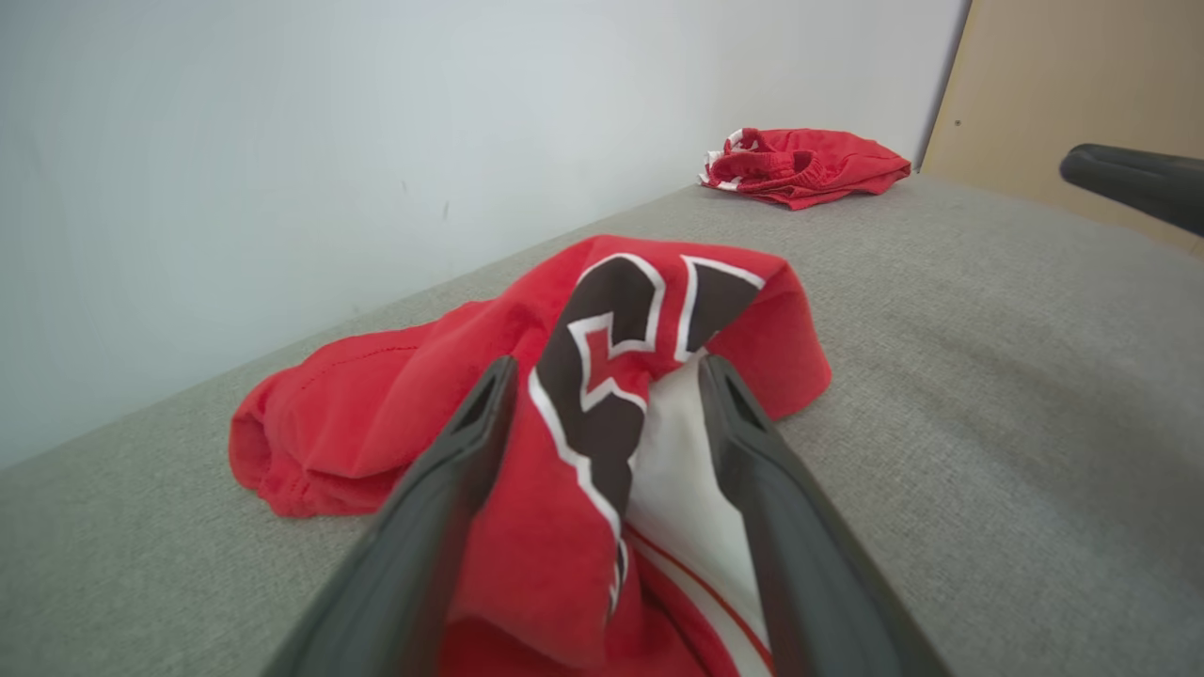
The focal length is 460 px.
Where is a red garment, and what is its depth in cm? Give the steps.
Pixel: (800, 167)
Endpoints: (706, 167), (910, 171)
Size in pixels = sqrt((910 - 706)^2 + (171 - 167)^2) = 204 px
Actual size: about 19.4 cm
Distance = focal length * actual size / size in pixels = 460 * 19.4 / 204 = 43.7 cm
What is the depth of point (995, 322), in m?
0.267
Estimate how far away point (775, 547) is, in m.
0.065
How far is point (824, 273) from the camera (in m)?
0.319
